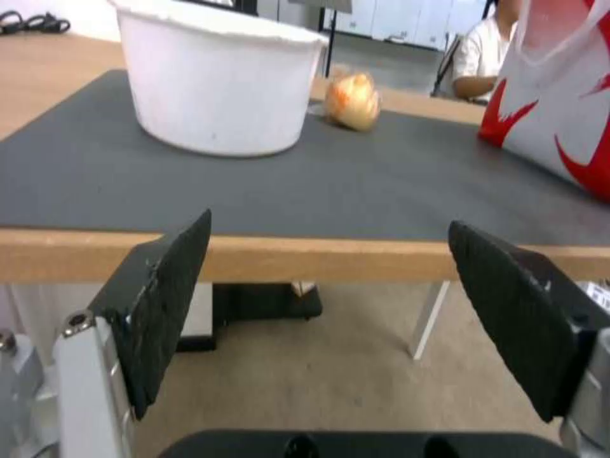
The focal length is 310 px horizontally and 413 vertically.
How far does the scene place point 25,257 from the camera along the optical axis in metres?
0.21

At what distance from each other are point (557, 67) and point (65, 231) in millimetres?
587

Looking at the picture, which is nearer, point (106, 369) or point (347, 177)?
point (106, 369)

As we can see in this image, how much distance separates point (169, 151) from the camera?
31.8cm

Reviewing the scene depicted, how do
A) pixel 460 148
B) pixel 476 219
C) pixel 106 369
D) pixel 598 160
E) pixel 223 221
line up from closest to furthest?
pixel 106 369
pixel 223 221
pixel 476 219
pixel 598 160
pixel 460 148

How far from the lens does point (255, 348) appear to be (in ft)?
3.84

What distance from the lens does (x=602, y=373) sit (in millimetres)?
68

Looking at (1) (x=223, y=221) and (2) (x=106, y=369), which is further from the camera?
(1) (x=223, y=221)

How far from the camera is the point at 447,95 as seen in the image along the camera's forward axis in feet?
7.04

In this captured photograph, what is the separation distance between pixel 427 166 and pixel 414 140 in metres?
0.10

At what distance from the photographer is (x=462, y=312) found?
1535 millimetres

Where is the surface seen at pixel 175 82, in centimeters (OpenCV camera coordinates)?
(-11.7, -10.1, 27.9)

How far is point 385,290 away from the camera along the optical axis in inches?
60.96

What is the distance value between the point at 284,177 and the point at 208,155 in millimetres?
83

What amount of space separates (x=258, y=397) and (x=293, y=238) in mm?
897

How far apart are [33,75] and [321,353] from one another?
103.9 centimetres

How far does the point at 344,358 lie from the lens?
120.8cm

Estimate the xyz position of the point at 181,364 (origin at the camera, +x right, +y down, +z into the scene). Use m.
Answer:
(-0.430, 0.353, 1.068)

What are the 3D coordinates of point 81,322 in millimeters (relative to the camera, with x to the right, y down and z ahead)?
(-56, 17, 76)

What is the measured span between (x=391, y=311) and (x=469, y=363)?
1.172 feet

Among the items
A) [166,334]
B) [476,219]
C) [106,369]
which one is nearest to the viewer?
[106,369]

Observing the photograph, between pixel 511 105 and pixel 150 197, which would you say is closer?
pixel 150 197

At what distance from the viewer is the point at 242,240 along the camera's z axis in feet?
0.79
